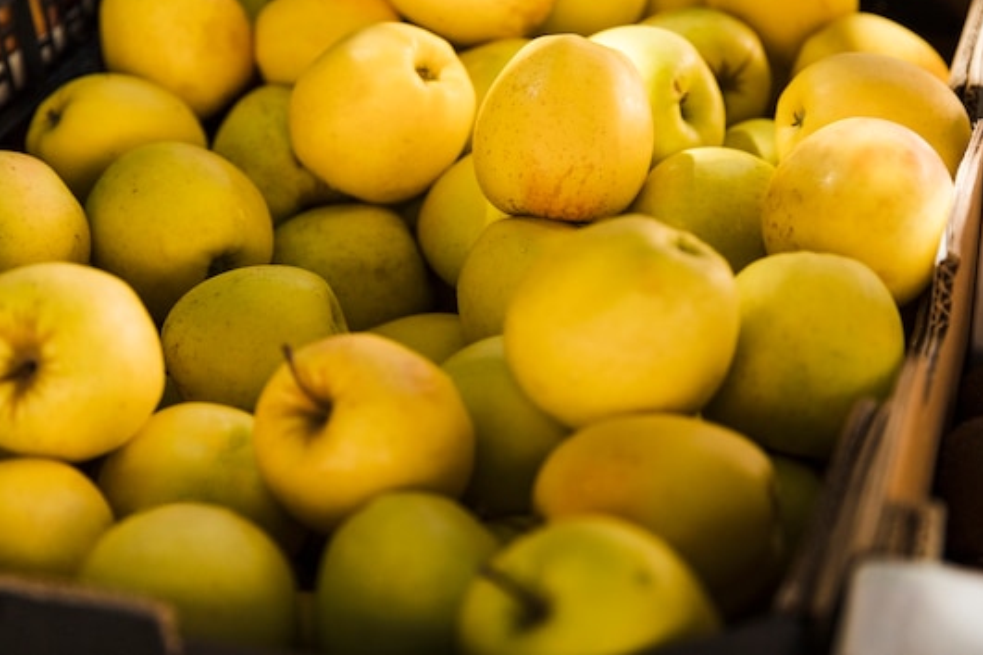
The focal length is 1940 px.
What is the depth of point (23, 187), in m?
0.783
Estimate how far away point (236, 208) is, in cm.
82.9
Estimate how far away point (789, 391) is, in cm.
67.5
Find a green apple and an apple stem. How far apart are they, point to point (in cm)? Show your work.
Green apple: pixel (674, 493), depth ≈ 60.3 cm
Apple stem: pixel (519, 594), depth ≈ 55.5 cm
Difference in the image plane ≈ 5.4 cm
Depth difference = 60.3 - 55.5 = 4.8 cm
Total distance = √(difference in the image plane² + depth difference²) = √(5.4² + 4.8²) = 7.2 cm
